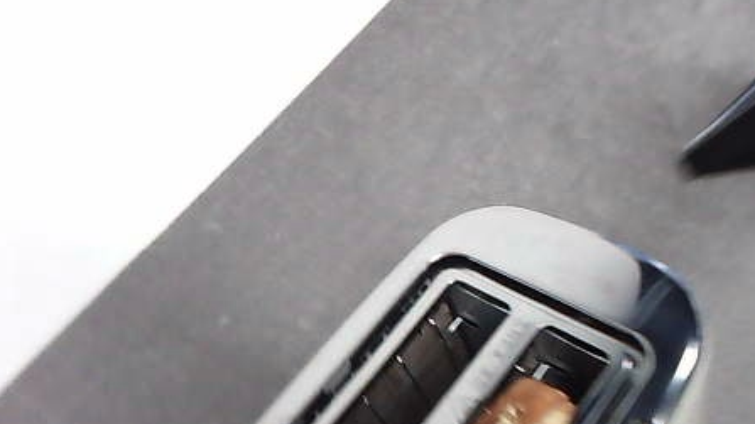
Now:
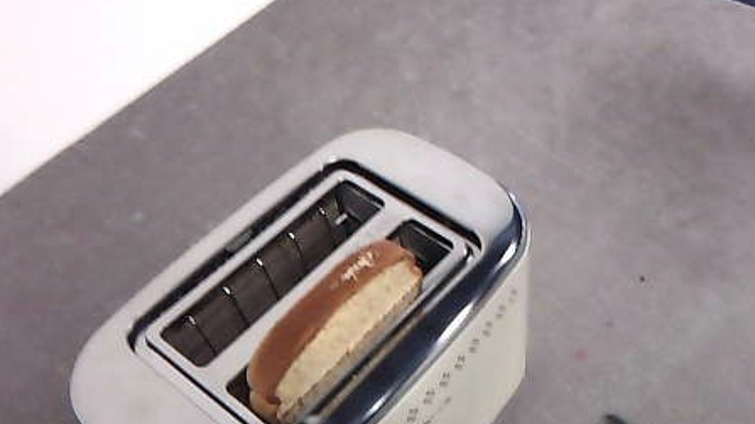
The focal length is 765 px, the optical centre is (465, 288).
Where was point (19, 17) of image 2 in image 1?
[71, 123]
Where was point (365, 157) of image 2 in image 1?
[476, 249]
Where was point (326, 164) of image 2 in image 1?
[430, 263]
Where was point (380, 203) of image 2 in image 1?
[505, 307]
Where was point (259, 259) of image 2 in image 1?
[365, 397]
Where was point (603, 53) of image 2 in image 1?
[722, 53]
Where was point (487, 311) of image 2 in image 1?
out of view
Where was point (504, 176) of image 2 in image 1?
[628, 221]
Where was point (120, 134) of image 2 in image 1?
[195, 227]
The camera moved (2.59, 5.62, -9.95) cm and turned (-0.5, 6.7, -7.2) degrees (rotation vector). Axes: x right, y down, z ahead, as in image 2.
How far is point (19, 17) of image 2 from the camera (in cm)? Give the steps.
In image 1: (71, 123)
Lens distortion: small
Without the rotation = (71, 123) rotated by (0.5, -6.7, 7.2) degrees = (-24, 47)
Disparity in x = -24 − 19 = -43 px
Pixels from centre = -24 − 465 = -489 px
Depth = (focal length × move right − pixels from centre × move ahead) ÷ disparity = (765 × 2.59 − (-489) × (-9.95)) ÷ (-43) = (1981.35 − 4865.55) ÷ (-43) = -2884.2 ÷ (-43) = 67.1 cm
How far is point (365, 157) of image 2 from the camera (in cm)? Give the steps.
In image 1: (476, 249)
Lens distortion: small
Without the rotation = (476, 249) rotated by (0.5, -6.7, 7.2) degrees = (392, 238)
Disparity in y = 238 − 157 = 81 px
Pixels from centre = 238 − 288 = -50 px
Depth = (focal length × move down − pixels from centre × move ahead) ÷ disparity = (765 × 5.62 − (-50) × (-9.95)) ÷ 81 = (4299.3 − 497.5) ÷ 81 = 3801.8 ÷ 81 = 46.9 cm
